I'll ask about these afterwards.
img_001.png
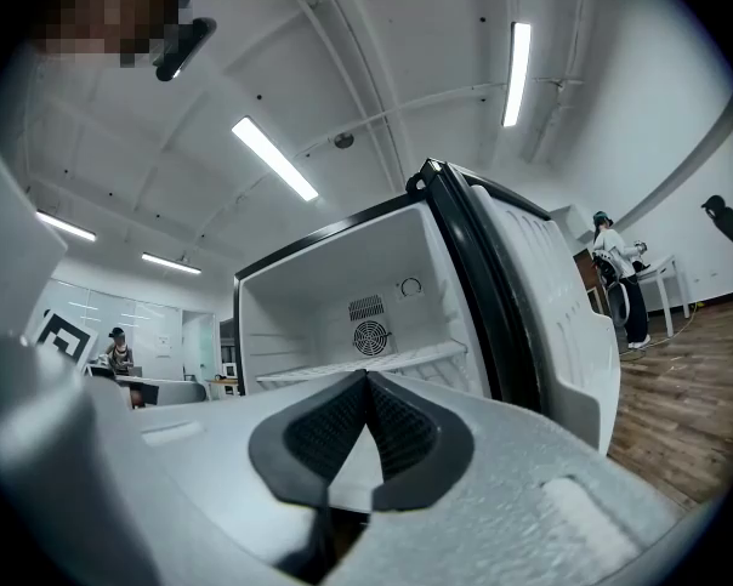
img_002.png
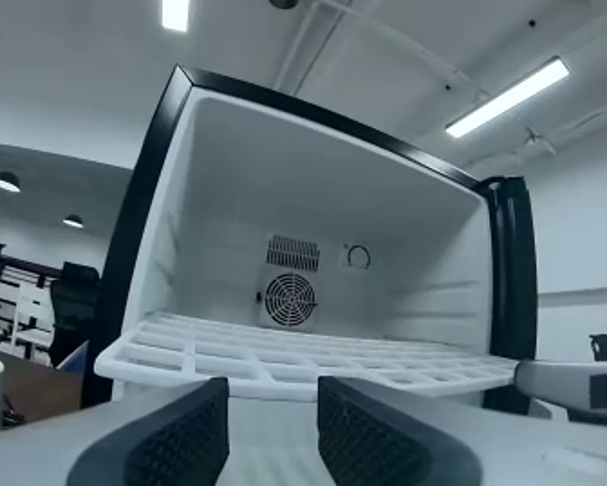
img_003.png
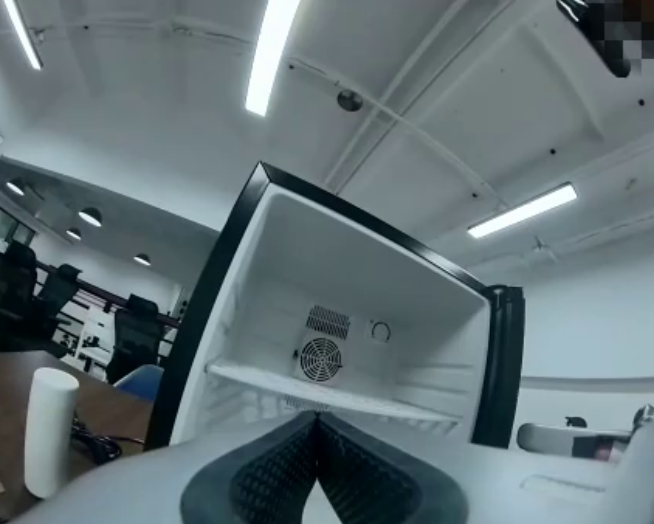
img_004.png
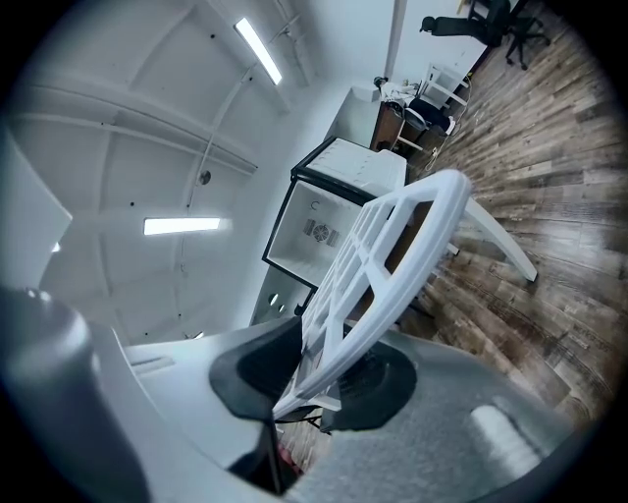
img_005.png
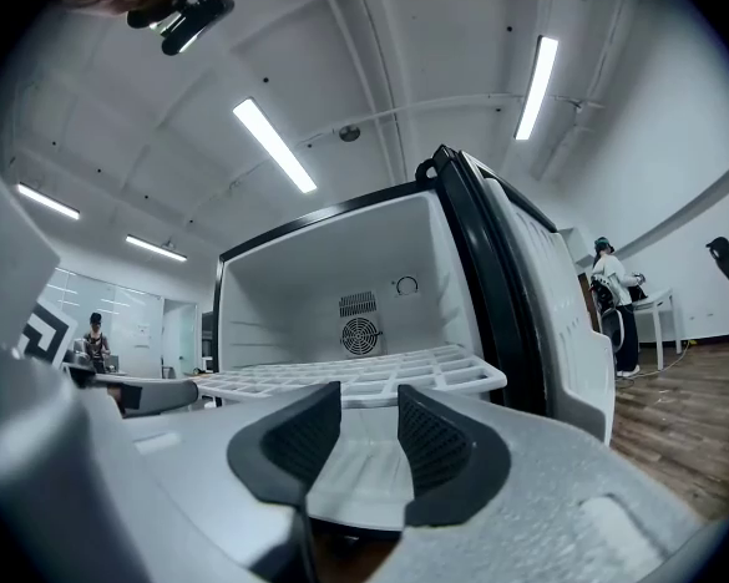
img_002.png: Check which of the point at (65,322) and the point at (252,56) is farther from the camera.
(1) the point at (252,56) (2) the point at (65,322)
(1) the point at (252,56)
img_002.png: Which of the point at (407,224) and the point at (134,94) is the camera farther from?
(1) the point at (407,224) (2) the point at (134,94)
(2) the point at (134,94)
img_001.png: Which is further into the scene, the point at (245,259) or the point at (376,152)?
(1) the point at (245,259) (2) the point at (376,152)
(1) the point at (245,259)
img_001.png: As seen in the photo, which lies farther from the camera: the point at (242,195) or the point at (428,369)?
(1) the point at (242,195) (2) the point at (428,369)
(1) the point at (242,195)
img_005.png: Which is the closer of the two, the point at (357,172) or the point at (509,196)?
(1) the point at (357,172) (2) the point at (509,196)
(2) the point at (509,196)
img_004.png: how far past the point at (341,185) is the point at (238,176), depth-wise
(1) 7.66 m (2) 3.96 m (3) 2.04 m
(3) 2.04 m
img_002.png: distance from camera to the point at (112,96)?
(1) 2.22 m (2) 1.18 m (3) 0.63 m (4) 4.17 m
(1) 2.22 m
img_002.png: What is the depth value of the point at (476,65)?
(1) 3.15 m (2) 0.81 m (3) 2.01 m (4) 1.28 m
(3) 2.01 m
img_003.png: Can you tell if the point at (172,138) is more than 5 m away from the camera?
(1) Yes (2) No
(2) No
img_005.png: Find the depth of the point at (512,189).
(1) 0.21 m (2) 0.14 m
(1) 0.21 m
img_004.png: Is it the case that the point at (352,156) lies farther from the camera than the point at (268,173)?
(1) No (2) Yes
(1) No
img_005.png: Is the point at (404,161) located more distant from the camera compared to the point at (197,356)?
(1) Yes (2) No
(2) No
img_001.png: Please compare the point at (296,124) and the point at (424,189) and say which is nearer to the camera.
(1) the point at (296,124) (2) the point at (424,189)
(2) the point at (424,189)
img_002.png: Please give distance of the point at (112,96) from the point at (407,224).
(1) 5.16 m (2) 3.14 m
(2) 3.14 m
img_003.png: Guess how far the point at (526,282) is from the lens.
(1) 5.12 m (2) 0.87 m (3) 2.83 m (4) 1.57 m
(3) 2.83 m
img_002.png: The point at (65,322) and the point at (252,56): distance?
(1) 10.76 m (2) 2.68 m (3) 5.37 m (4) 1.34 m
(2) 2.68 m
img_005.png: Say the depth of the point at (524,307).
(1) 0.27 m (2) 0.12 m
(2) 0.12 m
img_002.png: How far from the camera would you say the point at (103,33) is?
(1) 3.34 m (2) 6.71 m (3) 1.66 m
(3) 1.66 m
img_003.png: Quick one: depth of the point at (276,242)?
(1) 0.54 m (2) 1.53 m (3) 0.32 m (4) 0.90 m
(3) 0.32 m
